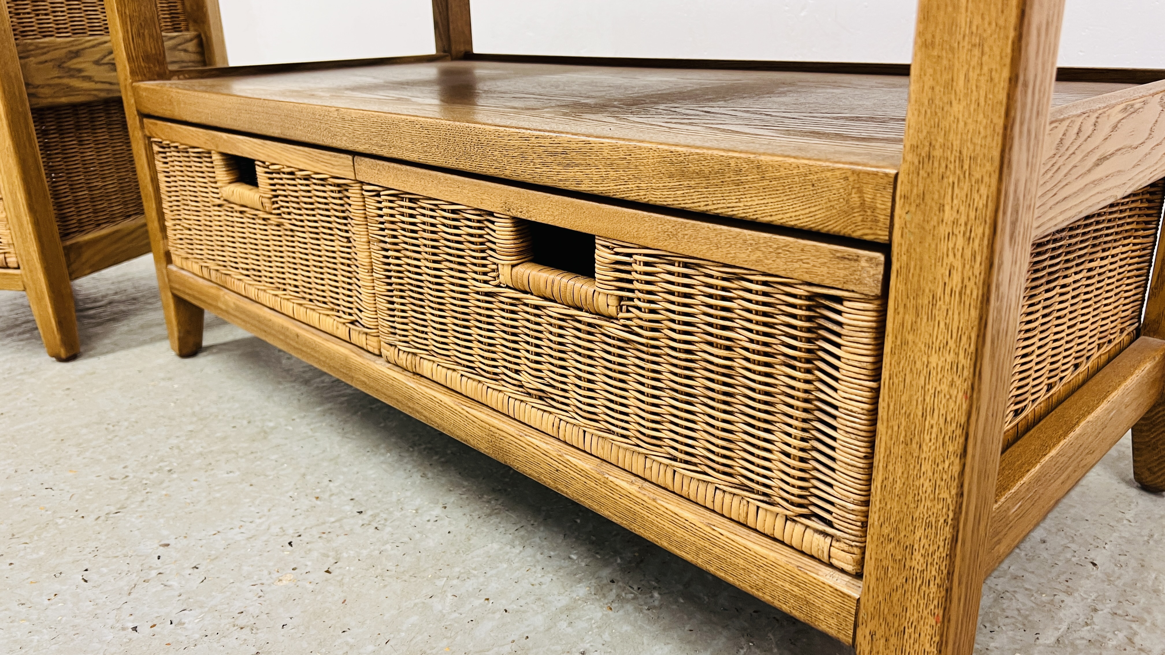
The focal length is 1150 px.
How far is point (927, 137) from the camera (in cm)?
65.1
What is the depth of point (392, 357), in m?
1.091
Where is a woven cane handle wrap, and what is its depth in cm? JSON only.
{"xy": [560, 288], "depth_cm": 87.7}
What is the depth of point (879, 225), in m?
0.680
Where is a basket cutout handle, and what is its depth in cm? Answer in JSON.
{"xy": [554, 266], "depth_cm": 98.3}
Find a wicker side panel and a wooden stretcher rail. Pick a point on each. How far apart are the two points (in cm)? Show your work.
Wicker side panel: pixel (652, 368), depth ≈ 84.3 cm
Wooden stretcher rail: pixel (563, 466), depth ≈ 92.8 cm
Difference across the image ≈ 10.6 cm
Depth difference = 92.8 - 84.3 = 8.5 cm
Total distance = √(difference across the image² + depth difference²) = √(10.6² + 8.5²) = 13.6 cm
